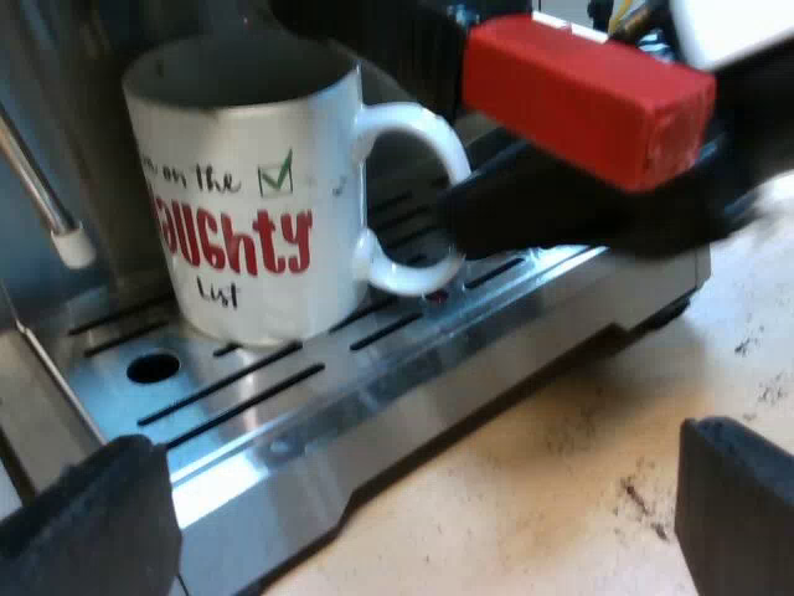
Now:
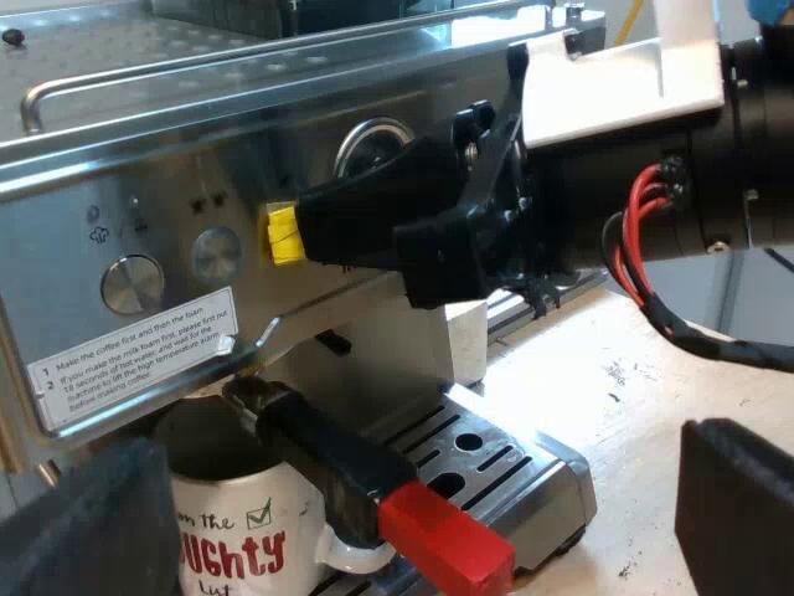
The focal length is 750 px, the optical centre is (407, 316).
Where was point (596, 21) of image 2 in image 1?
out of view
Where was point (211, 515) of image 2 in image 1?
[208, 168]
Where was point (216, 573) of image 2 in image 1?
[218, 264]
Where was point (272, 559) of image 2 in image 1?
[294, 251]
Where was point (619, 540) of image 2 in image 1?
[734, 315]
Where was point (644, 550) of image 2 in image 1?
[767, 326]
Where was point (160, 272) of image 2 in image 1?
out of view
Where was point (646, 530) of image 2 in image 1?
[769, 307]
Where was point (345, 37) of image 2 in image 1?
out of view
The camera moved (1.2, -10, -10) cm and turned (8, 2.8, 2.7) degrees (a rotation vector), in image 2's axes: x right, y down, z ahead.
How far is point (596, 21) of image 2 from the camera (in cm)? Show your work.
In image 1: out of view, so can't triangulate
Estimated depth ≈ 35.6 cm
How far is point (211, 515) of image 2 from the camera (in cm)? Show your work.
In image 1: (208, 168)
Lens distortion: small
With the camera's turn undone = (208, 168) rotated by (-8, -2.8, -2.7) degrees = (168, 284)
Parallax in y = 284 - 515 = -231 px
Pixels from centre = 284 - 316 = -32 px
Depth = (focal length × move down - pixels from centre × move ahead) / parallax = (750 × (-10) - (-32) × (-10)) / (-231) = (-7500 - 320) / (-231) = -7820 / (-231) = 33.9 cm
